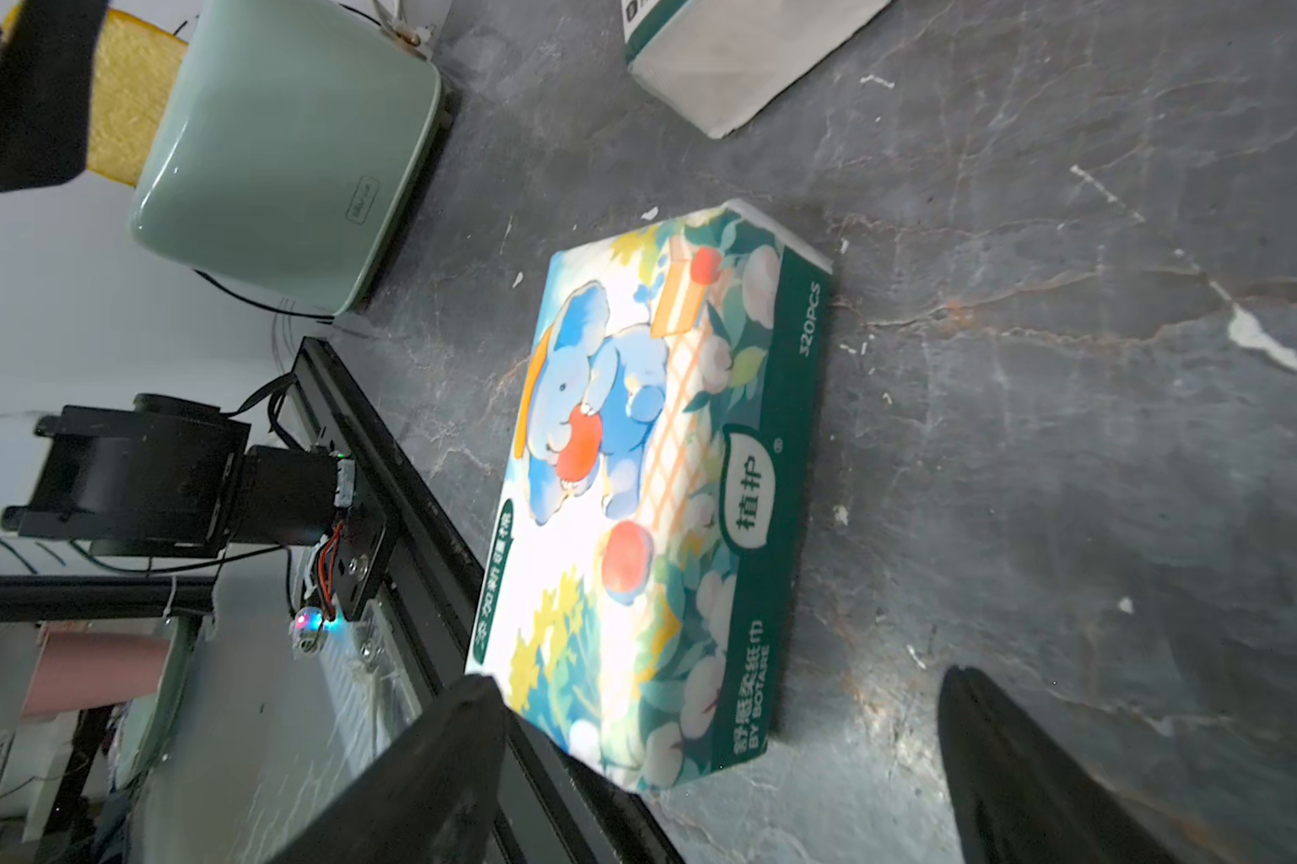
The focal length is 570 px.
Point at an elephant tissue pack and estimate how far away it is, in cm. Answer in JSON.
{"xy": [637, 583], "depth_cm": 13.9}
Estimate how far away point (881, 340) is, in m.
0.176
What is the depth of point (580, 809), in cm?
20.8
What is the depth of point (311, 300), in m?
0.500
